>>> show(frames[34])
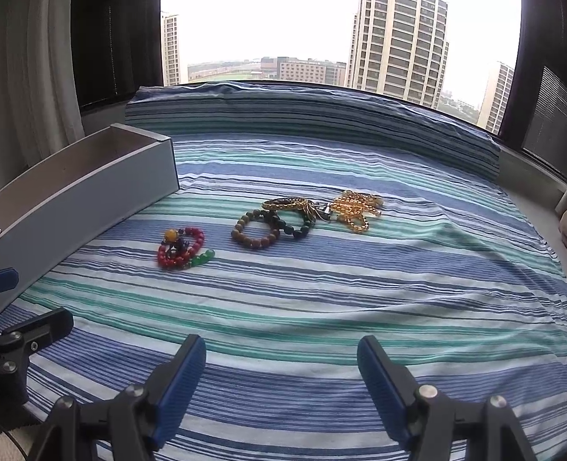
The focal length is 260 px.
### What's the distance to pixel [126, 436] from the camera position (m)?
0.046

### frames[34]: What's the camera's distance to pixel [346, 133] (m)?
0.674

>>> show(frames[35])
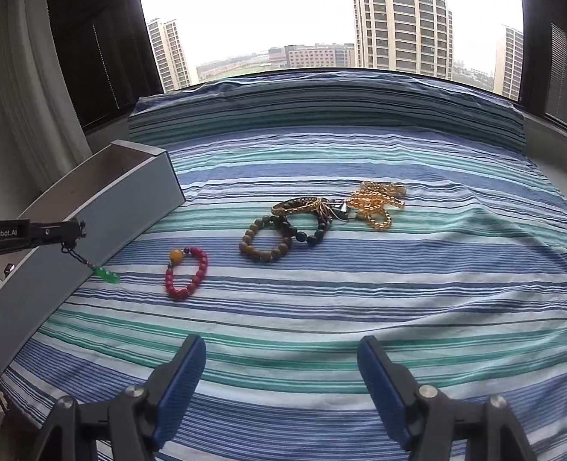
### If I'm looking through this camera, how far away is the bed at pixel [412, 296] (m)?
0.241

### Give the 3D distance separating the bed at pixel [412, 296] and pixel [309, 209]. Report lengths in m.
0.175

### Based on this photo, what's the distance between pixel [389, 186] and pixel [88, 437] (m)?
0.428

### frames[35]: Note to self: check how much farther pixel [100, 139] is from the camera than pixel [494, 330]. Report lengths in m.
0.550

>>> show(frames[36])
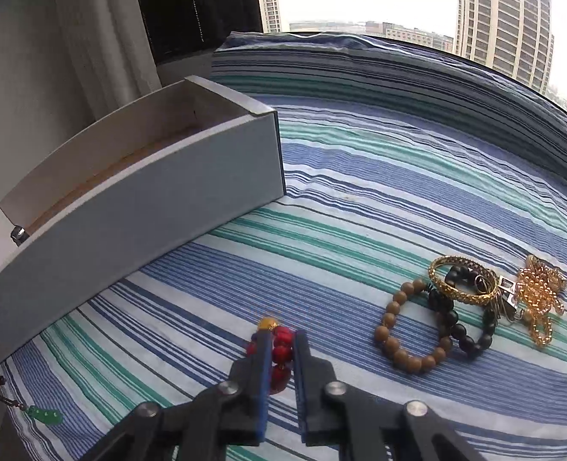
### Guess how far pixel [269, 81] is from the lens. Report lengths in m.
0.531

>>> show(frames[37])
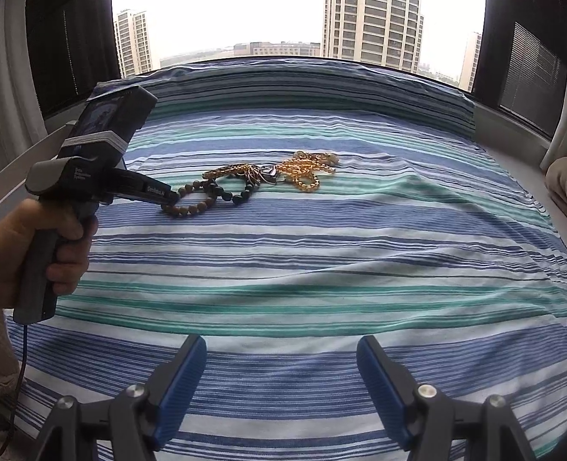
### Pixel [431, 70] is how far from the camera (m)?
0.670

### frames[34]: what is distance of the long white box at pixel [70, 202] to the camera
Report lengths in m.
0.283

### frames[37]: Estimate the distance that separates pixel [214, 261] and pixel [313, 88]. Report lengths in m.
0.564

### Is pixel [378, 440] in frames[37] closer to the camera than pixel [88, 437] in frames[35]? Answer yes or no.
no

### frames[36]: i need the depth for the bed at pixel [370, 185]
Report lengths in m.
0.290

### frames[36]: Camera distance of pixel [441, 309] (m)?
0.172

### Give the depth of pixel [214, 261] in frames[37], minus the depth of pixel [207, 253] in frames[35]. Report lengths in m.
-0.074

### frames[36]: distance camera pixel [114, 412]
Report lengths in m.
0.141

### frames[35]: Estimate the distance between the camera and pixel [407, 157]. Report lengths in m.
0.458

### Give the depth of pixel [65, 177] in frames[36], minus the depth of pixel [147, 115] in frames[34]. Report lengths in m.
-0.324

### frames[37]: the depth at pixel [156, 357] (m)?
0.175

